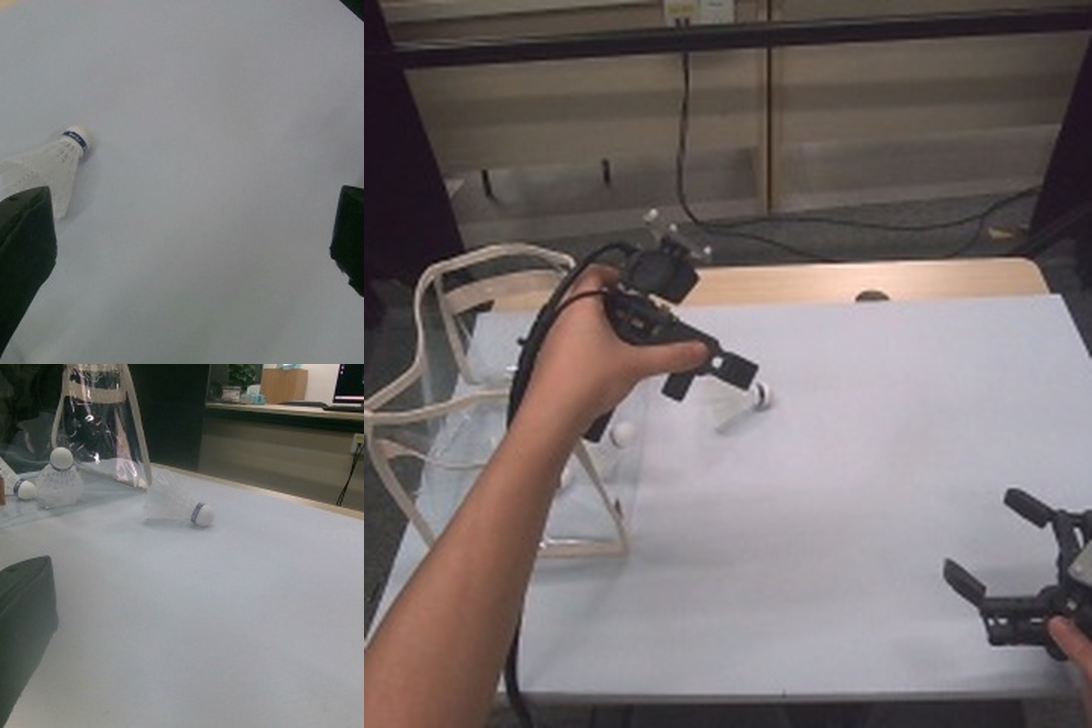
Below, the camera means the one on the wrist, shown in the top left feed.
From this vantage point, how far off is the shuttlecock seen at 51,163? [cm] Close to 26.0 centimeters.
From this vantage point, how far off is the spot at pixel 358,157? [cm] Close to 38.7 centimeters.
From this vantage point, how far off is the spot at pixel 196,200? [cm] Close to 32.0 centimeters.
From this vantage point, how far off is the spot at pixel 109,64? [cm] Close to 33.9 centimeters.
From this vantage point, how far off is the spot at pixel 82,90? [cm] Close to 32.2 centimeters.
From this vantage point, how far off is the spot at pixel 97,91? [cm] Close to 32.6 centimeters.
